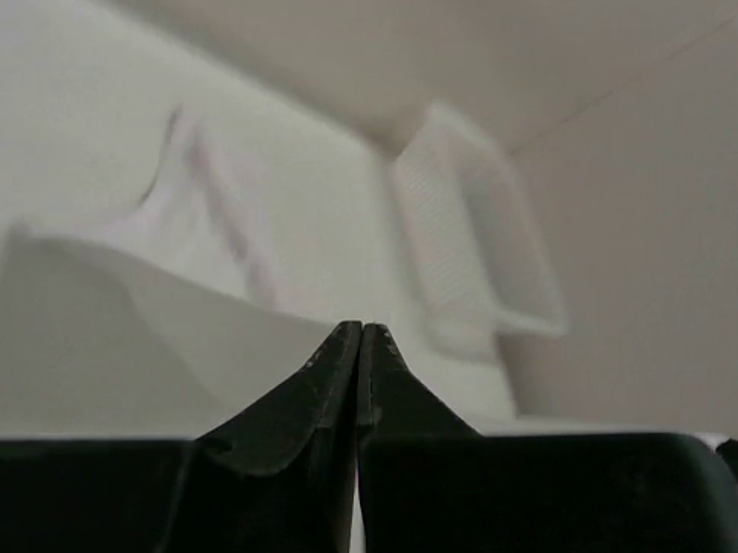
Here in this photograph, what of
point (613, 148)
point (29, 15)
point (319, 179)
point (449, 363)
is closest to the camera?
point (29, 15)

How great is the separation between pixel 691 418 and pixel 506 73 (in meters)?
0.541

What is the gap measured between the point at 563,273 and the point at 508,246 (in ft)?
0.339

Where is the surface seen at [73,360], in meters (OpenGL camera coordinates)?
(-0.207, -0.059, -0.420)

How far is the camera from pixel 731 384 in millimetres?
753

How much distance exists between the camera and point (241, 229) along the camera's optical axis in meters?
0.596

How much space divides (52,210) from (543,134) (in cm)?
80.0

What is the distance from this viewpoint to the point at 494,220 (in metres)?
1.023

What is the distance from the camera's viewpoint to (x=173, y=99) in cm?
59.9

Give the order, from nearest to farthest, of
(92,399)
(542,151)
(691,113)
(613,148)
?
(92,399)
(691,113)
(613,148)
(542,151)

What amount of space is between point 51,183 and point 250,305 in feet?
0.646

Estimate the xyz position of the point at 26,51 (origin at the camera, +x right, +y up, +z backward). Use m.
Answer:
(-0.285, 0.188, -0.493)

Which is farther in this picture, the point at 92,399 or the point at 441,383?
the point at 441,383

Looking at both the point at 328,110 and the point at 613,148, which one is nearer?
the point at 328,110

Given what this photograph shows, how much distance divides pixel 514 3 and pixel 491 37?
2.21 inches

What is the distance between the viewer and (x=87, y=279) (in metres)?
0.452

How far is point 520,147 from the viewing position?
1.034 meters

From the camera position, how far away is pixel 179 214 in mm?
544

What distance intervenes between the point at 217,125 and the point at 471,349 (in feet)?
1.503

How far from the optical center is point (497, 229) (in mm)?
1017

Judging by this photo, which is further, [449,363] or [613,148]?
[613,148]

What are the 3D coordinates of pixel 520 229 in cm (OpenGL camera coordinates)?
(25.3, 7.9, -98.7)

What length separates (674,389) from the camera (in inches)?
31.47
